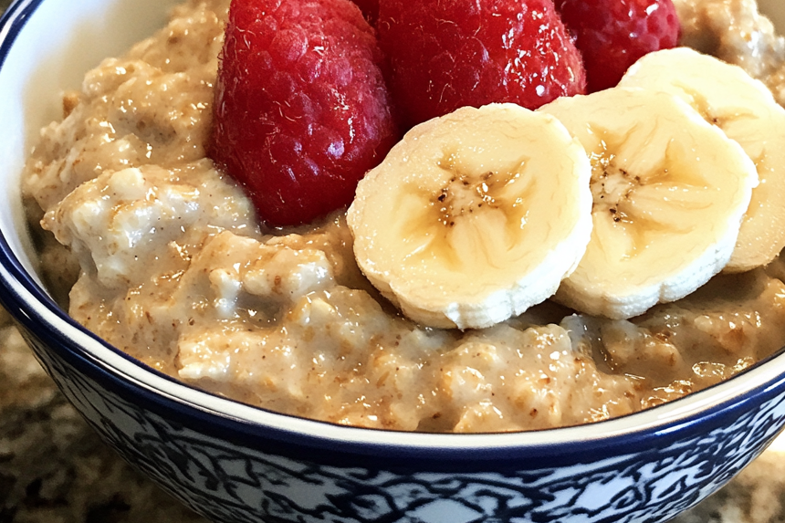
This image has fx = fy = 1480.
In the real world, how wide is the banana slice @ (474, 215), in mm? 28 millimetres
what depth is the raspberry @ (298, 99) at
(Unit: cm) 17.5 centimetres
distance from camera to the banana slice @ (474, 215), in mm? 168 millimetres
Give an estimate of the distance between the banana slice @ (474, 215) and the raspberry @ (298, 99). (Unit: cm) 2.6 centimetres
